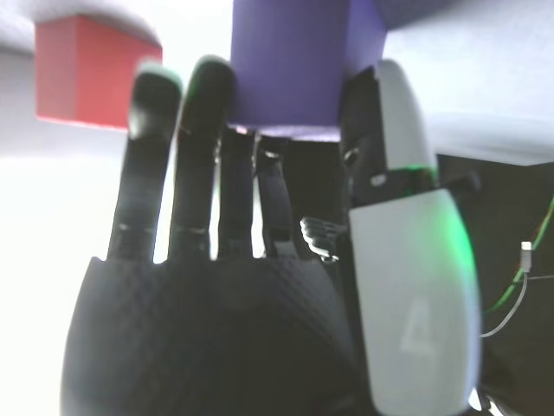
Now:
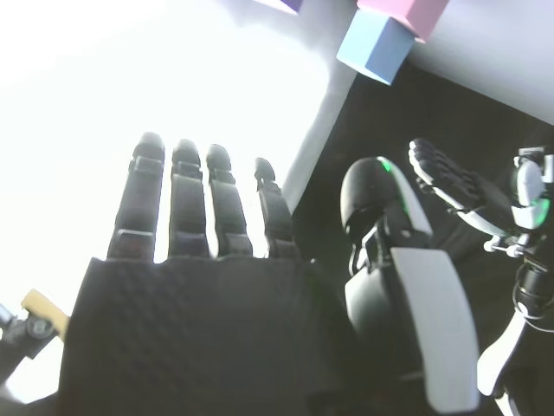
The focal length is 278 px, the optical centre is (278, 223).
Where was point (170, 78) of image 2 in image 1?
[96, 231]
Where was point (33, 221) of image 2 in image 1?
out of view
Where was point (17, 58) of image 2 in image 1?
out of view
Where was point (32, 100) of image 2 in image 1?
out of view
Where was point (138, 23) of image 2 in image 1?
[56, 203]
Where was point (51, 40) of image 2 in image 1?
out of view
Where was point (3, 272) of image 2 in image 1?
out of view
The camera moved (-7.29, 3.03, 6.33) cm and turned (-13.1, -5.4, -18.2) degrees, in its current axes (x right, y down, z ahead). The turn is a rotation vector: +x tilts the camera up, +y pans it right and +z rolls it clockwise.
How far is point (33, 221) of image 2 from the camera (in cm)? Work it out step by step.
Same point in image 1: out of view, so can't triangulate
Depth ~ 34.3 cm
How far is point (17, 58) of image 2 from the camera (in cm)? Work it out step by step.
Same point in image 1: out of view, so can't triangulate
Depth ~ 24.3 cm
